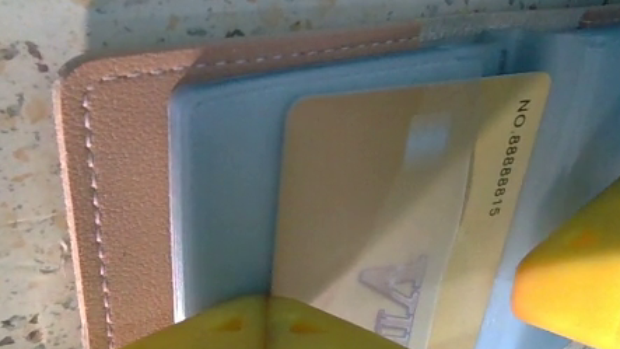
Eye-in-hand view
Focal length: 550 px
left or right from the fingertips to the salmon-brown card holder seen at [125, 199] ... Left.
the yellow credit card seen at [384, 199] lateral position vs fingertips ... Right by 2 cm.
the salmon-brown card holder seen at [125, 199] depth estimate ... 8 cm.
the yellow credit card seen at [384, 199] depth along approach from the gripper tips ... 1 cm.
